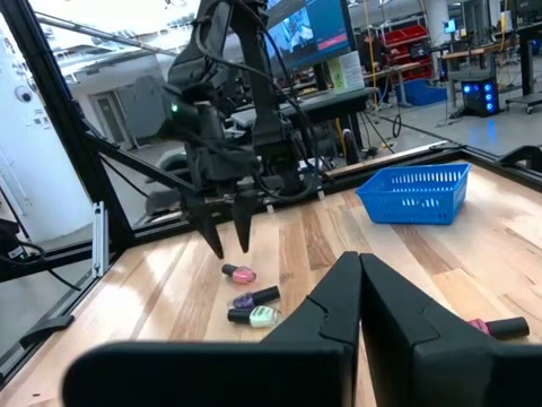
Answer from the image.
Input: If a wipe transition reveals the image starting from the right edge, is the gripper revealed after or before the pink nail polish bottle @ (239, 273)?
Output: before
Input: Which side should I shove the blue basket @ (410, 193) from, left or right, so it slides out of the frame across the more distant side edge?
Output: right
